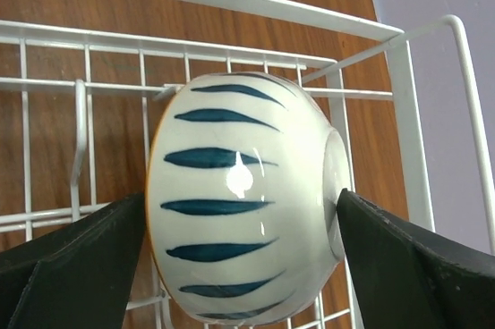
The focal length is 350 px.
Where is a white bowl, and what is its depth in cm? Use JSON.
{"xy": [248, 174], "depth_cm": 11.1}
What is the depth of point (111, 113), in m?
0.217
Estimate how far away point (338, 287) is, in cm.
29.4
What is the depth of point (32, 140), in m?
0.193
